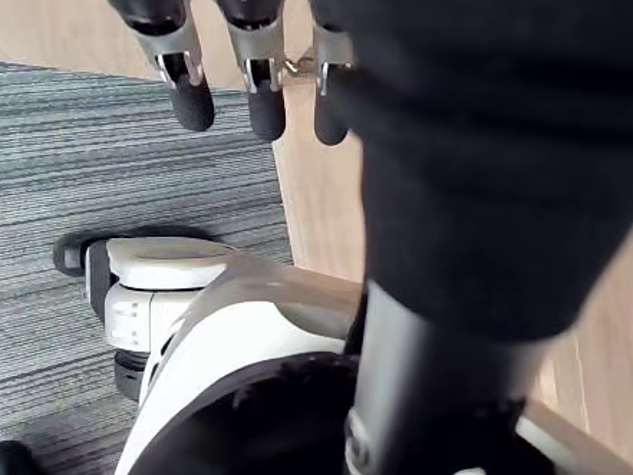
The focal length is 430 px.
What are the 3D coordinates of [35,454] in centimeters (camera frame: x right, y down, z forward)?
(-33.1, 25.4, 53.3)

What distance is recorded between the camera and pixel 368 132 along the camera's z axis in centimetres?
5.8

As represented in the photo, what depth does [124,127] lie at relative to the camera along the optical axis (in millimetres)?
553

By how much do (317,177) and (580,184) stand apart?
21.14 inches

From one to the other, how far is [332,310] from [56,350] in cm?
55.2

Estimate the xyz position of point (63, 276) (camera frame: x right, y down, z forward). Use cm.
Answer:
(-30.6, 4.6, 53.7)

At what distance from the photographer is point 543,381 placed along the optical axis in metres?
0.238

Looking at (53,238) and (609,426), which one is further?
(53,238)

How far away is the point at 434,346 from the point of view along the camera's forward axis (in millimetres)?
63

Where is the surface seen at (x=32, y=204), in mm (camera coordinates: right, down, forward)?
(-339, -40, 523)

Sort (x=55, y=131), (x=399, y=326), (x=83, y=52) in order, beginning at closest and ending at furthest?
(x=399, y=326)
(x=83, y=52)
(x=55, y=131)

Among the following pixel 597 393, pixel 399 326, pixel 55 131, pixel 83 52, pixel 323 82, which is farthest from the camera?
pixel 55 131

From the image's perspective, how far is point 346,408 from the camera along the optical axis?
7.8 cm

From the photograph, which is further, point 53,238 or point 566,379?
point 53,238

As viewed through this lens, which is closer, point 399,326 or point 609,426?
point 399,326

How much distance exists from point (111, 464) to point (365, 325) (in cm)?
61.6

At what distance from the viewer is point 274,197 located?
62.4 centimetres

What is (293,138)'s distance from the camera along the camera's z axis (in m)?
0.567

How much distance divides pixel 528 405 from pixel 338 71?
0.207 ft

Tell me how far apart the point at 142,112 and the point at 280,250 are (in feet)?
0.852

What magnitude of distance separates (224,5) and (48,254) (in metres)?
0.502

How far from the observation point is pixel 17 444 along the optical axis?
52.5 cm

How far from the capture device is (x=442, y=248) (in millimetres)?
58
